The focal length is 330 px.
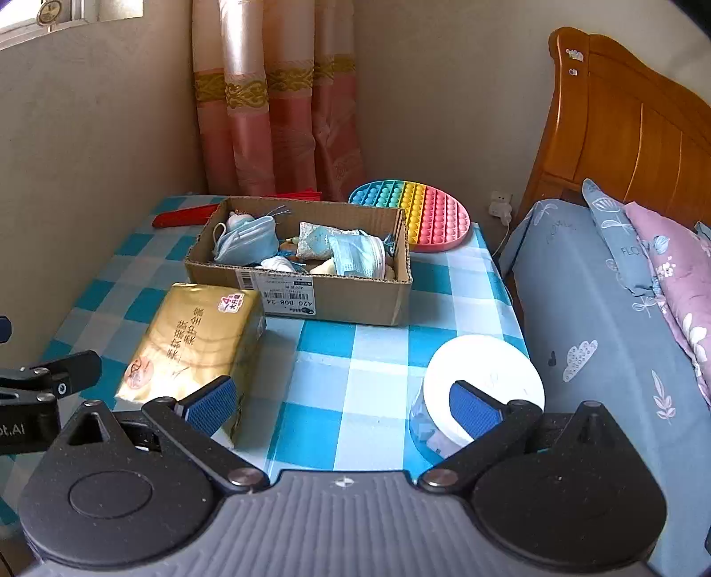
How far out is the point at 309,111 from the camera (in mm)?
594

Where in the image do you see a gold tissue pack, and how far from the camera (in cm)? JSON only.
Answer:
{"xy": [195, 341], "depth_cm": 25.1}

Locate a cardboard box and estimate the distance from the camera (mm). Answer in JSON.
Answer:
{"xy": [350, 302], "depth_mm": 327}

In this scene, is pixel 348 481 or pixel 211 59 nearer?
pixel 348 481

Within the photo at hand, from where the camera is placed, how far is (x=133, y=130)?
399mm

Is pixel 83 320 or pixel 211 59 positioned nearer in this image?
pixel 83 320

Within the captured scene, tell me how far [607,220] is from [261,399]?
1017mm

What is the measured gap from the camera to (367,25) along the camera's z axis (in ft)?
2.500

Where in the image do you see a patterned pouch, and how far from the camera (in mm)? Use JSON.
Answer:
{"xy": [317, 239], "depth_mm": 404}

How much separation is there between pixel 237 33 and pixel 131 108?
8.15 inches

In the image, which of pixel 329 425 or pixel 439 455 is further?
pixel 329 425

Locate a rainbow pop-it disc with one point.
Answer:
[413,212]

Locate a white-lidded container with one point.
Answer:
(485,381)

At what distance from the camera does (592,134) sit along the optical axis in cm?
72.4

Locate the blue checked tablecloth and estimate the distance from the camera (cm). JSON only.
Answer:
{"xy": [337, 354], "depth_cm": 32.7}

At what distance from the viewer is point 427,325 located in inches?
14.19

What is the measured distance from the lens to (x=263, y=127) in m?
0.515

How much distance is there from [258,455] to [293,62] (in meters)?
0.631

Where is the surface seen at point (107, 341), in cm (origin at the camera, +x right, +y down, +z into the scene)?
(-28.0, 4.3, 31.4)

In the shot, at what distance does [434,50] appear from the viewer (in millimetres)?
799

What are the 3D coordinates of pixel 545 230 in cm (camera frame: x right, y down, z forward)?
(60.0, -22.4, 84.8)

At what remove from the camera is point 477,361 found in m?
0.241

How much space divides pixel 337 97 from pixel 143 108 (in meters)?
0.600
